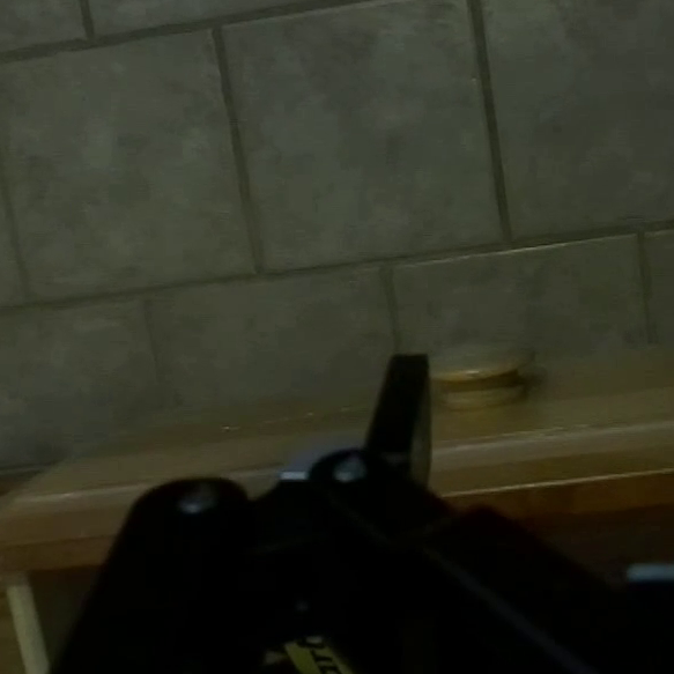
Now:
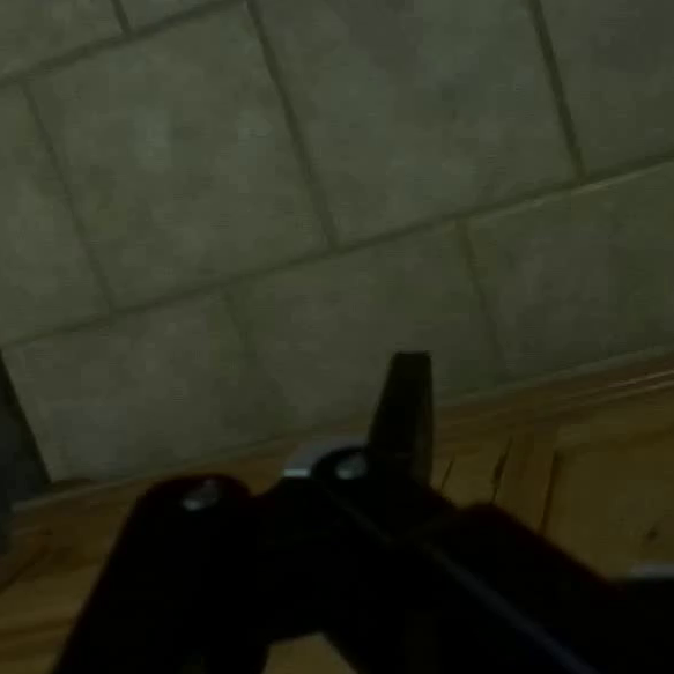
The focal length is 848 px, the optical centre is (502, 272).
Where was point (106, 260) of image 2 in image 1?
[31, 252]
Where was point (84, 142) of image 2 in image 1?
[30, 135]
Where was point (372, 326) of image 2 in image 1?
[285, 355]
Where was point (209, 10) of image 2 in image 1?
[175, 30]
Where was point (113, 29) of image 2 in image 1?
[77, 33]
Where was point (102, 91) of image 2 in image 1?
[56, 89]
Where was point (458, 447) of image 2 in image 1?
hidden
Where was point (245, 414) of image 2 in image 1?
[144, 424]
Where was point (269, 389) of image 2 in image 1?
[173, 402]
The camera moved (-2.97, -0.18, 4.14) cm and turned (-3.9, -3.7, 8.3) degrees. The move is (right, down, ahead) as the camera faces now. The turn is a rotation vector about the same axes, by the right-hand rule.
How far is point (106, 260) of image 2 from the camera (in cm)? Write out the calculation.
Match in image 1: (31, 252)
Lens distortion: small
Corrected for the turn = (31, 252) rotated by (3.9, 3.7, -8.3) degrees = (97, 258)
Disparity in x = 97 − 106 = -9 px, too small to triangulate
Depth ≈ 106.3 cm
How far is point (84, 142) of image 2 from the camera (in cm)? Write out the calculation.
Match in image 1: (30, 135)
Lens distortion: small
Corrected for the turn = (30, 135) rotated by (3.9, 3.7, -8.3) degrees = (76, 145)
Disparity in x = 76 − 84 = -8 px, too small to triangulate
Depth ≈ 103.1 cm
